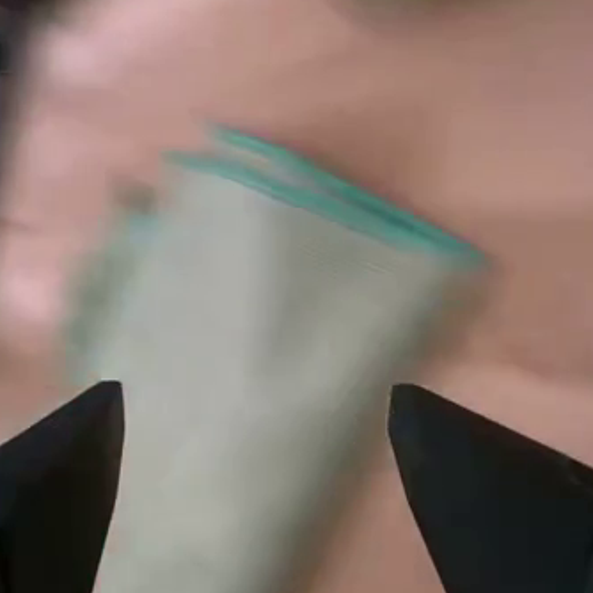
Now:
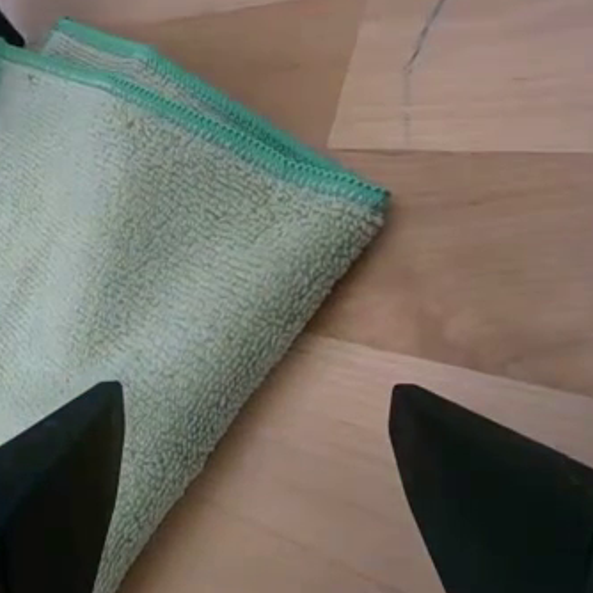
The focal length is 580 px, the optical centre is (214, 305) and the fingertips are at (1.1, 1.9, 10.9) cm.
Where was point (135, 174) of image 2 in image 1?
[282, 248]
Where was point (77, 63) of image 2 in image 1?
[236, 167]
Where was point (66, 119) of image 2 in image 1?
[230, 210]
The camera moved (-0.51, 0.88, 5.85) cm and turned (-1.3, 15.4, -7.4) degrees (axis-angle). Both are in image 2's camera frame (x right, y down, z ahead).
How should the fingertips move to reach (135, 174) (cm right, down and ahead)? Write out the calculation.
In image 1: (282, 248)
Lens distortion: small
Corrected for the turn = (282, 248) rotated by (1.3, -15.4, 7.4) degrees = (133, 234)
Parallax in y = 234 - 174 = 60 px
Pixels from centre = 234 - 305 = -71 px
Depth = (focal length · move down - pixels from centre · move ahead) / parallax = (580 · 0.88 - (-71) · 5.85) / 60 = (510.4 - (-415.35)) / 60 = 925.75 / 60 = 15.4 cm
Right of the camera = (x - centre x) · depth / focal length = (135 - 214) · 15.4 / 580 = -2.1 cm
Down from the camera = (y - centre y) · depth / focal length = (174 - 305) · 15.4 / 580 = -3.5 cm
Offset = (right, down, depth) - fingertips = (-2.1, -3.5, 15.4) - (1.1, 1.9, 10.9) = (-3.2, -5.4, 4.5) cm
Would closing now pinch that exact spot? no
